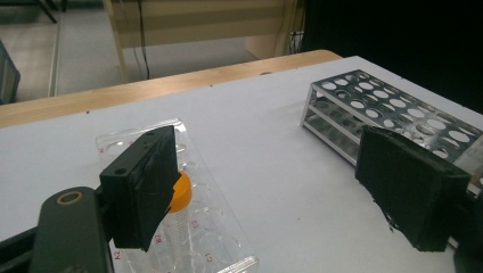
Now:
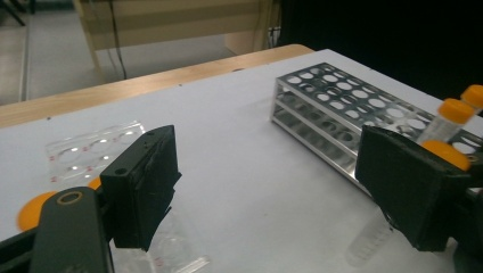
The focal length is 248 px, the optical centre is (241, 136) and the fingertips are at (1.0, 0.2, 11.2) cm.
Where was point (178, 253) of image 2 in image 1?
[226, 250]
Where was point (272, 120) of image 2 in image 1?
[303, 124]
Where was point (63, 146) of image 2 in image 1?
[110, 139]
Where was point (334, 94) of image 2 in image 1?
[369, 102]
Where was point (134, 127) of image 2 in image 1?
[177, 125]
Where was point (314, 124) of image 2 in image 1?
[349, 131]
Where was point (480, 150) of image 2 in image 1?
out of view
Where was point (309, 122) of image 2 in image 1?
[343, 128]
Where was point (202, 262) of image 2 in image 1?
[251, 261]
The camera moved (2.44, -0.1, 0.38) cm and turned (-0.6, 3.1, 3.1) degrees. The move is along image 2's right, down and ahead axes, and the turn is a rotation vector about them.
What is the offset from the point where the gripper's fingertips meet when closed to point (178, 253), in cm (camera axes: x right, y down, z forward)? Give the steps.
In image 1: (226, 250)
Lens distortion: small
Without the rotation = (226, 250) rotated by (0.6, -3.1, -3.1) degrees = (219, 248)
Parallax in x = 219 - 178 = 41 px
Pixels from centre = 219 - 241 = -22 px
Depth = (focal length * move right - pixels from centre * move ahead) / parallax = (248 * 2.44 - (-22) * 0.38) / 41 = (605.12 - (-8.36)) / 41 = 613.48 / 41 = 15.0 cm
Right of the camera = (x - centre x) * depth / focal length = (178 - 241) * 15.0 / 248 = -3.8 cm
Down from the camera = (y - centre y) * depth / focal length = (253 - 136) * 15.0 / 248 = 7.1 cm
From the fingertips = (right, down, depth) - fingertips = (-3.8, 7.1, 15.0) - (1.0, 0.2, 11.2) = (-4.8, 6.9, 3.8) cm
Is that point where the fingertips would close? no
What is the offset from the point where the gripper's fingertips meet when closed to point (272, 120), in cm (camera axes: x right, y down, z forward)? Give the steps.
In image 1: (303, 124)
Lens distortion: small
Without the rotation = (303, 124) rotated by (0.6, -3.1, -3.1) degrees = (288, 119)
Parallax in x = 288 - 272 = 16 px
Pixels from centre = 288 - 241 = 47 px
Depth = (focal length * move right - pixels from centre * move ahead) / parallax = (248 * 2.44 - 47 * 0.38) / 16 = (605.12 - 17.86) / 16 = 587.26 / 16 = 36.7 cm
Right of the camera = (x - centre x) * depth / focal length = (272 - 241) * 36.7 / 248 = 4.6 cm
Down from the camera = (y - centre y) * depth / focal length = (120 - 136) * 36.7 / 248 = -2.4 cm
From the fingertips = (right, down, depth) - fingertips = (4.6, -2.4, 36.7) - (1.0, 0.2, 11.2) = (3.6, -2.6, 25.5) cm
Is that point where the fingertips would close? no
